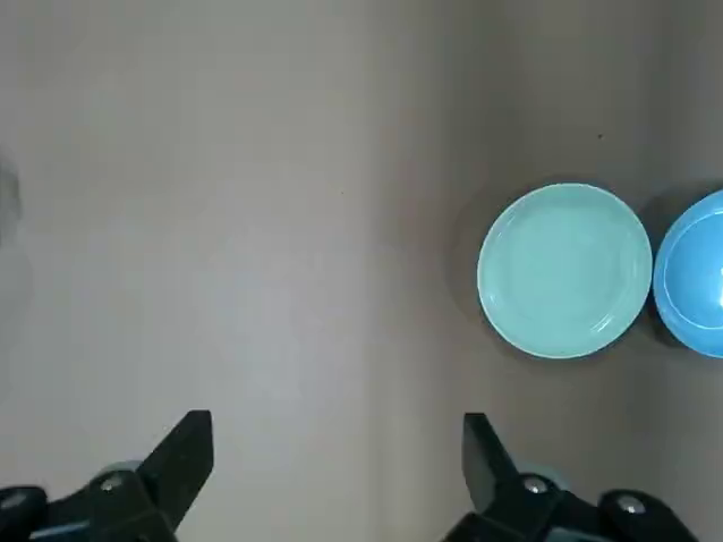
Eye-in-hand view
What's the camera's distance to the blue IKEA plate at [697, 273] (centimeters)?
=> 50.6 cm
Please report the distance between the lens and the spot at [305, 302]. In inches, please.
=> 20.4 in
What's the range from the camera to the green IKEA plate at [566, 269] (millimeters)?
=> 509 mm
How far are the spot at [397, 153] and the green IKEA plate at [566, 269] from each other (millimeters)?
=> 237 mm
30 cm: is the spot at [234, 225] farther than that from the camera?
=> yes
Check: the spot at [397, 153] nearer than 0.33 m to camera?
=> no
